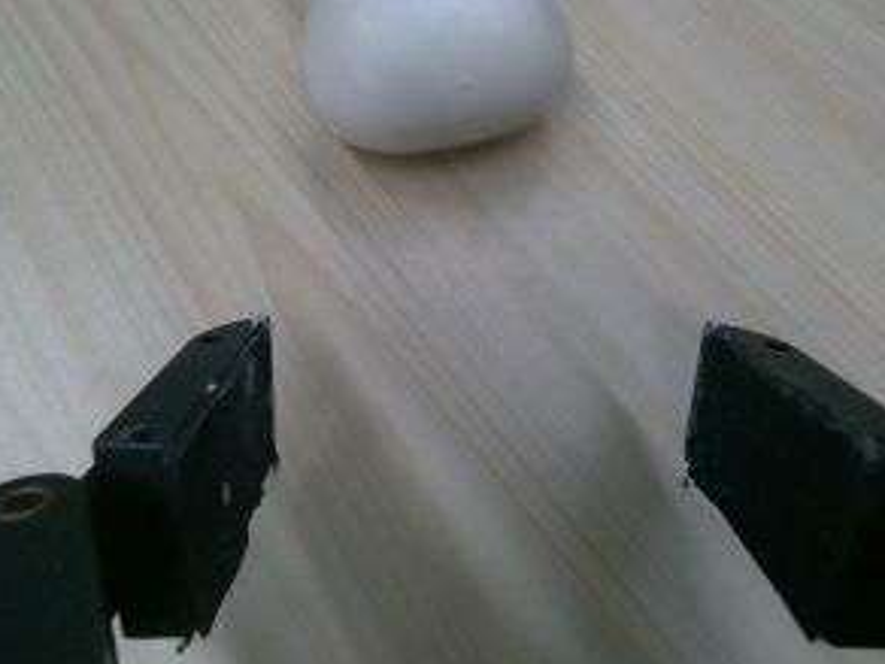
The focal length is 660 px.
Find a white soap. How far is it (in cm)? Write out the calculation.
Pixel: (434, 46)
Edges: (304, 51), (571, 51)
Span in pixels = 571 − 304 = 267 px
Real span ≈ 5.0 cm
Depth = focal length × real span / span in pixels = 660 × 5.0 / 267 = 12.4 cm
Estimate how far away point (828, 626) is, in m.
0.07
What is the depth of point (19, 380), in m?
0.12
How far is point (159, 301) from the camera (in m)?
0.13
